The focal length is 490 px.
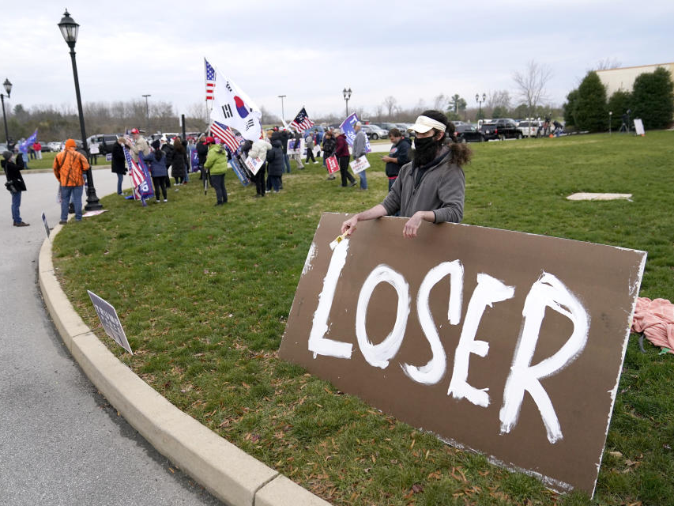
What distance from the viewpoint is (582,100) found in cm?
4245

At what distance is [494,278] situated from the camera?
3.00 meters

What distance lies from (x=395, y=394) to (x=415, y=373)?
23 centimetres

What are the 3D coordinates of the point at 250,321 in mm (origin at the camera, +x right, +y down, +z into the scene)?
(-907, 720, 5144)

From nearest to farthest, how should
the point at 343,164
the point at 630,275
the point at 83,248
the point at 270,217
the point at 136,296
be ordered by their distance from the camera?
the point at 630,275 → the point at 136,296 → the point at 83,248 → the point at 270,217 → the point at 343,164

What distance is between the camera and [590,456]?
2.51 metres

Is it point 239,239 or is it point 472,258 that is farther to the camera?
point 239,239

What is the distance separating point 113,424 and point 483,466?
2.69 meters

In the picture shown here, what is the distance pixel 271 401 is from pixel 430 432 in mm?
1219

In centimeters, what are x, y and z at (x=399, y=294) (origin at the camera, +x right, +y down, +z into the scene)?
(45, 30, 347)

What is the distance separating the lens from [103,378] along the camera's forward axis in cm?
413

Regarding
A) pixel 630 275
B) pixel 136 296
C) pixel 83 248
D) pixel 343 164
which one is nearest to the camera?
pixel 630 275

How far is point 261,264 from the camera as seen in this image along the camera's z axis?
7276mm

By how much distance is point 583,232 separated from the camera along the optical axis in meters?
8.10

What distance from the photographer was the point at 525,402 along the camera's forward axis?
2736 millimetres

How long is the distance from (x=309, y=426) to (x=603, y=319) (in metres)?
1.93

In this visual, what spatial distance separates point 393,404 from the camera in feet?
10.9

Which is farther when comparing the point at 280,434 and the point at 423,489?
the point at 280,434

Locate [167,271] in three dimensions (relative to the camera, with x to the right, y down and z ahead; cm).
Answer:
(-245, 27, 710)

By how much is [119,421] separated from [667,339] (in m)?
4.54

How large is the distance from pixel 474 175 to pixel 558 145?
47.3ft

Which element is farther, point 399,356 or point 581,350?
point 399,356

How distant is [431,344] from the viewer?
126 inches
